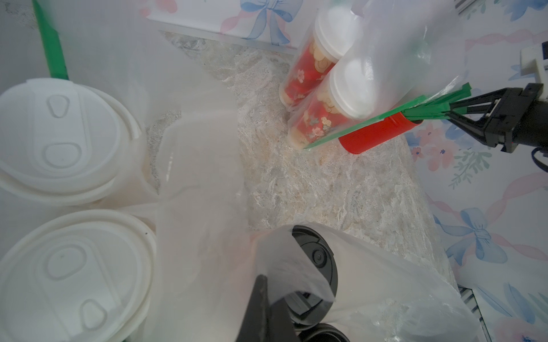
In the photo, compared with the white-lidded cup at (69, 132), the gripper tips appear lower.
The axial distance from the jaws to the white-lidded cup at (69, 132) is 2.8 in.
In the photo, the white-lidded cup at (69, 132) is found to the left of the gripper.
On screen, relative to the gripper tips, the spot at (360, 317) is lower.
